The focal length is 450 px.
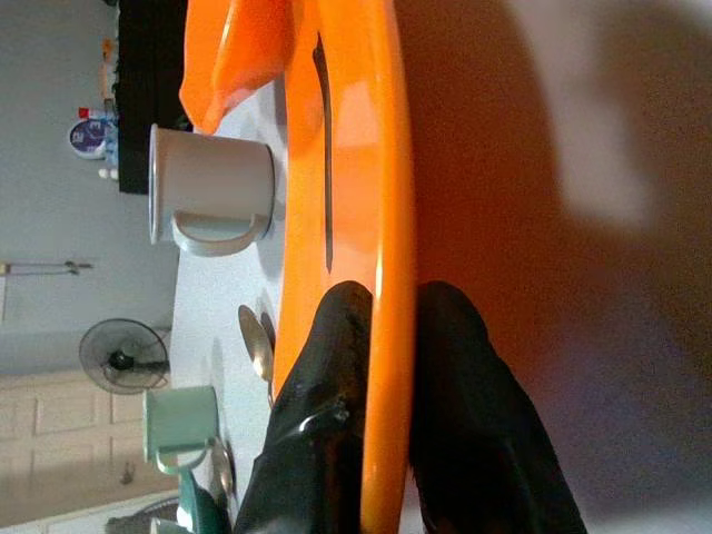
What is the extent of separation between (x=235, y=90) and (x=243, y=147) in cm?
10.1

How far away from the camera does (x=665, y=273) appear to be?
89 mm

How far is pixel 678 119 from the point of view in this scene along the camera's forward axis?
0.288ft

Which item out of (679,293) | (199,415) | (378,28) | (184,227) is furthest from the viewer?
(199,415)

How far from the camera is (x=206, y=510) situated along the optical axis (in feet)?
1.608

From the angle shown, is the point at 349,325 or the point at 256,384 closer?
the point at 349,325

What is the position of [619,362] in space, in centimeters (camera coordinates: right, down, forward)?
(5.7, 2.2, 9.6)

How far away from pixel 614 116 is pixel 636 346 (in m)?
0.050

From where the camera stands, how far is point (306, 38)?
0.197 meters

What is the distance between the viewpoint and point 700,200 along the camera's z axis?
84mm

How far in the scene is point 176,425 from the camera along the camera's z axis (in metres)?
0.511

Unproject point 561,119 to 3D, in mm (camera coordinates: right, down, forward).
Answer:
(50, -35, 110)

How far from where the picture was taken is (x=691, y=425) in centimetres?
8.6

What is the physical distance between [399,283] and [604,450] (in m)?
0.073

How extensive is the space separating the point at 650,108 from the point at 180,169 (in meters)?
0.278

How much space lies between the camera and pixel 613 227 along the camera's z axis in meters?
0.098

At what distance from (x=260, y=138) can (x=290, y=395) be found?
1.083 ft

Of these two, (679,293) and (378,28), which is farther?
(679,293)

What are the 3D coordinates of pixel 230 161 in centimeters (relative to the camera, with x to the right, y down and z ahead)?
(-8.9, -7.1, 32.3)

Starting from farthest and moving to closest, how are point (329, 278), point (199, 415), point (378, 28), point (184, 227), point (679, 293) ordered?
1. point (199, 415)
2. point (184, 227)
3. point (329, 278)
4. point (679, 293)
5. point (378, 28)

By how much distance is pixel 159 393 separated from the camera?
543 mm

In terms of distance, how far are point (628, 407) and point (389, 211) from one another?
73 millimetres

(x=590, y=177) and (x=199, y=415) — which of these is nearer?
(x=590, y=177)
